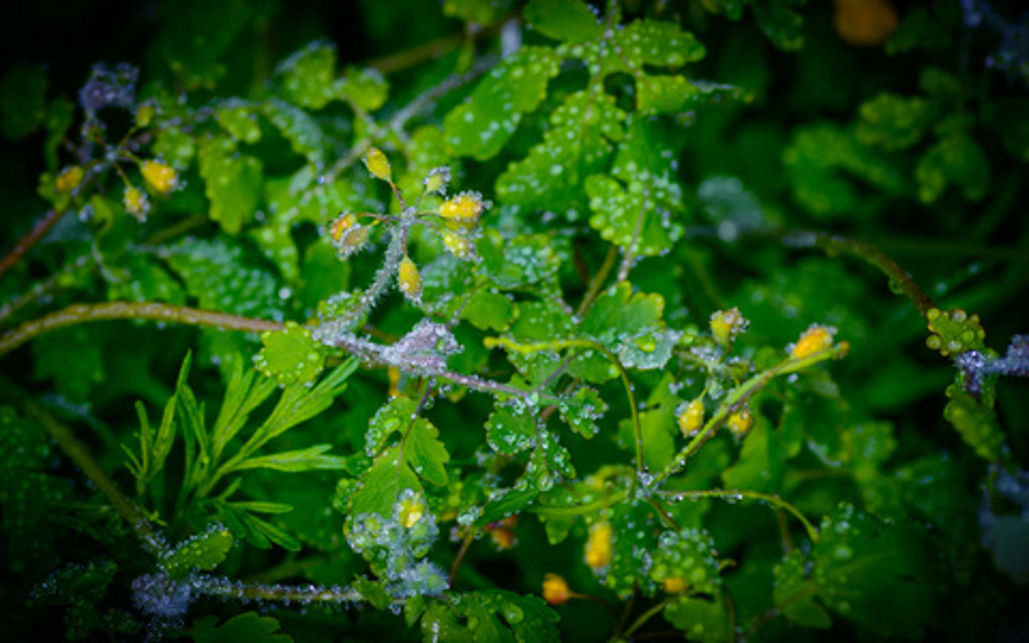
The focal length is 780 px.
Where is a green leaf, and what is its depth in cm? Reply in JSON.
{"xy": [642, 56], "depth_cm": 22.6}
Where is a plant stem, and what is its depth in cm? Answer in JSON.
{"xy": [742, 399], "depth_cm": 18.7}
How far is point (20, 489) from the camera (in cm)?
21.4
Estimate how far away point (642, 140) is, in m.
0.227
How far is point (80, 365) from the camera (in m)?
0.243
